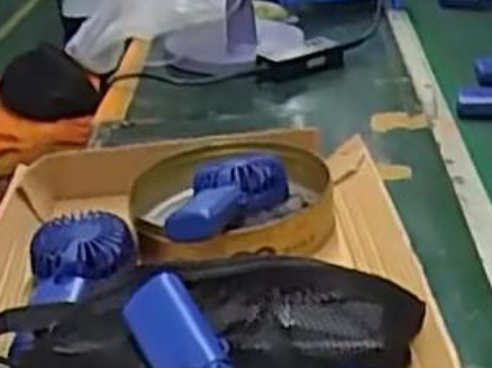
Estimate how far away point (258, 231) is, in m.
0.835
